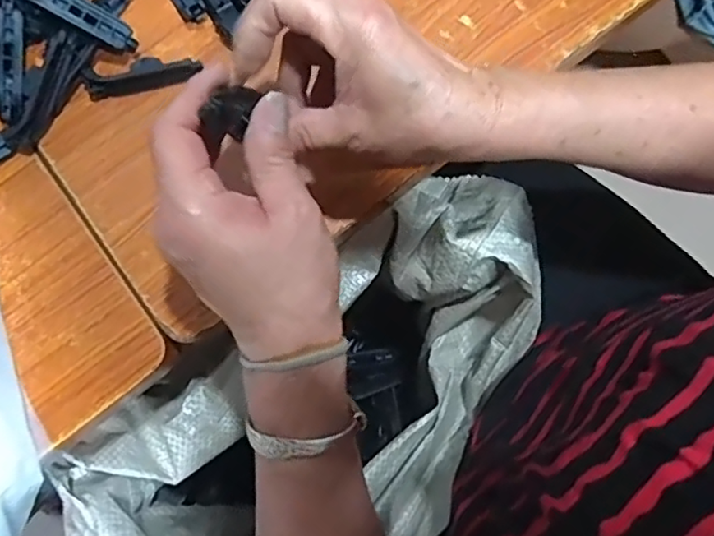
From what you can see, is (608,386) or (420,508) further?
(420,508)

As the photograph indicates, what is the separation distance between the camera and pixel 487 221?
1.350 feet

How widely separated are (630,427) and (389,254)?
21.5 cm

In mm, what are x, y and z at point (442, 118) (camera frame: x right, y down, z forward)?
(40, -71, 281)

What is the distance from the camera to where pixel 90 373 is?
35.7 cm

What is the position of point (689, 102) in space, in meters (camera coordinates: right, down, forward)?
(0.167, -0.083, 0.299)

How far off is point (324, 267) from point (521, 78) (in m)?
0.139

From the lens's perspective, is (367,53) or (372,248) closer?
(367,53)

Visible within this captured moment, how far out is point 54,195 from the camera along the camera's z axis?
37.3 cm

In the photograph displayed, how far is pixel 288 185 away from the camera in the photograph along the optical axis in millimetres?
265

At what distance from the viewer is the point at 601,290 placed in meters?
0.459

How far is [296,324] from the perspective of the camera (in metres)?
0.261

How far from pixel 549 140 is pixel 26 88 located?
0.314 m

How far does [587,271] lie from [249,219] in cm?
30.8

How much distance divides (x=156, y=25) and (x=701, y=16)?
26.53 inches

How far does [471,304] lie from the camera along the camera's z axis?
453 mm

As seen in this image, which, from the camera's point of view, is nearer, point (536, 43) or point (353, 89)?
point (353, 89)

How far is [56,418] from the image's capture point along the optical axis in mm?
354

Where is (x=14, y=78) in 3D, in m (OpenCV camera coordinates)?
(-0.216, -0.119, 0.362)

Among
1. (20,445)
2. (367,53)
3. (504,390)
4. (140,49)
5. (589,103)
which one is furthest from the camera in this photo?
(504,390)

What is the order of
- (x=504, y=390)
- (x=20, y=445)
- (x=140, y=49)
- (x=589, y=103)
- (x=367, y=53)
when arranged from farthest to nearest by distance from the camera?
(x=504, y=390) > (x=140, y=49) > (x=20, y=445) > (x=589, y=103) > (x=367, y=53)

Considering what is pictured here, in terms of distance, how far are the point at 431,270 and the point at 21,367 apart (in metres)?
0.272

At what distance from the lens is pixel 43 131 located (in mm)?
372
